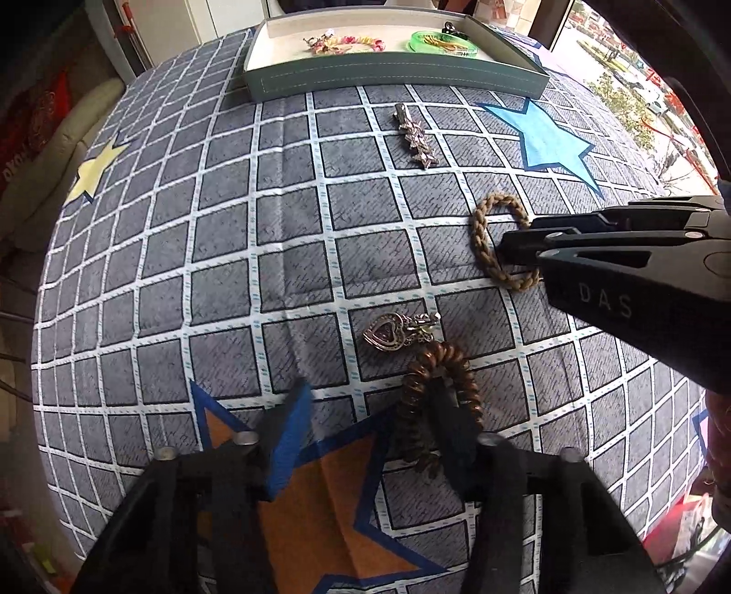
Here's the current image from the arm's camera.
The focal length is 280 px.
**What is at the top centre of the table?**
It is a shallow open box or tray with colourful bands inside.

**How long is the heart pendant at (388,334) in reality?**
~32 mm.

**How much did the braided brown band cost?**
The photo can't show what the braided brown band cost.

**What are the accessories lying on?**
They are on a grey cloth with a white grid pattern and colourful stars.

